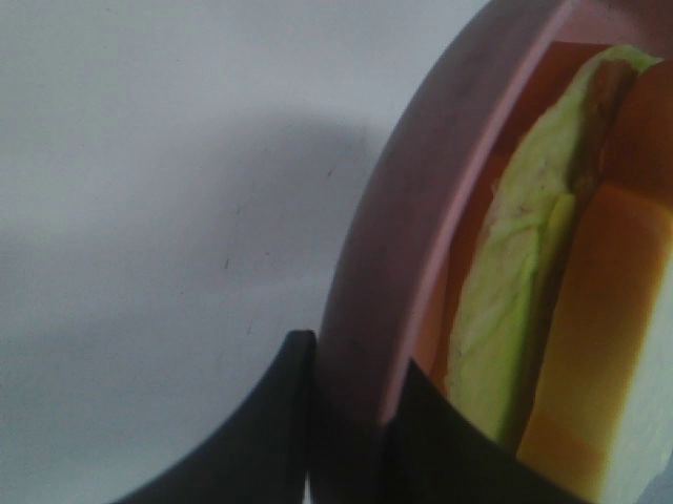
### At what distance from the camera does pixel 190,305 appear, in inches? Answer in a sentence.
Pixel 190,305 lies at roughly 11 inches from the camera.

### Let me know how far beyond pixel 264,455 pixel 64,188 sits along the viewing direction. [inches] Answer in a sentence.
Pixel 64,188 is farther from the camera than pixel 264,455 by 6 inches.

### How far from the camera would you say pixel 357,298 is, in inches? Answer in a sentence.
Looking through the camera, pixel 357,298 is about 3 inches away.

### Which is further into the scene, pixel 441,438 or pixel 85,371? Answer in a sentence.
Between pixel 441,438 and pixel 85,371, the more distant from the lens is pixel 85,371.

